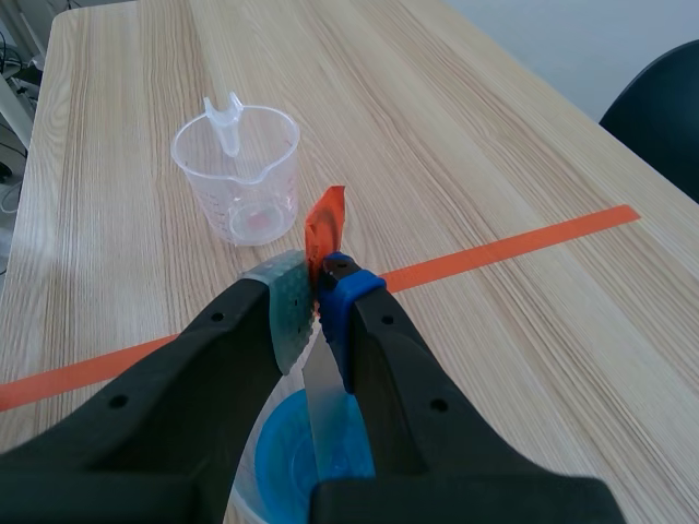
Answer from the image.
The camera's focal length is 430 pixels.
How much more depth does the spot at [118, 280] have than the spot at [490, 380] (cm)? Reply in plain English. by 5.5cm
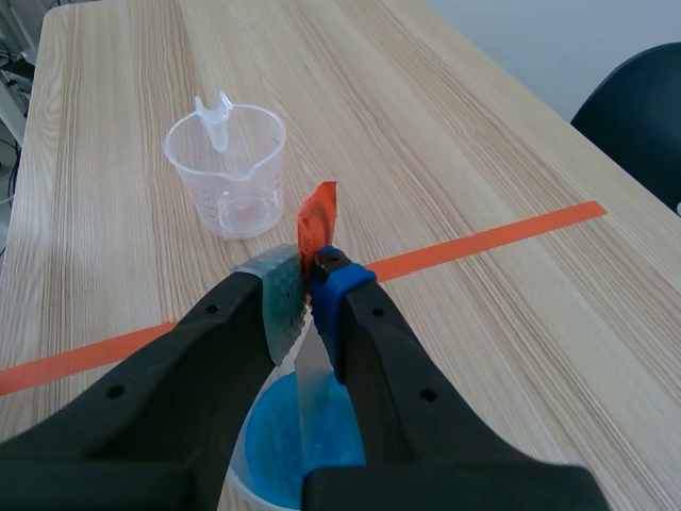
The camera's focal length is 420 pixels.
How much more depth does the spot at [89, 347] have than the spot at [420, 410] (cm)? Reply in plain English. by 24.3cm
